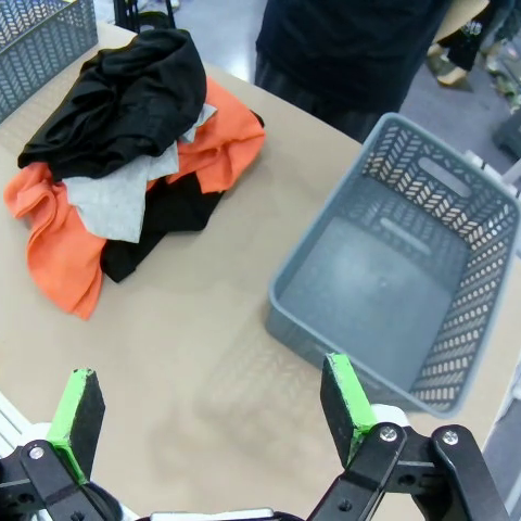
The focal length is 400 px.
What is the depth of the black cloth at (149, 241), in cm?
50.3
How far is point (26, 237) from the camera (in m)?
0.498
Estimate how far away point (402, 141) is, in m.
0.463
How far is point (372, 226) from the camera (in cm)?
51.8
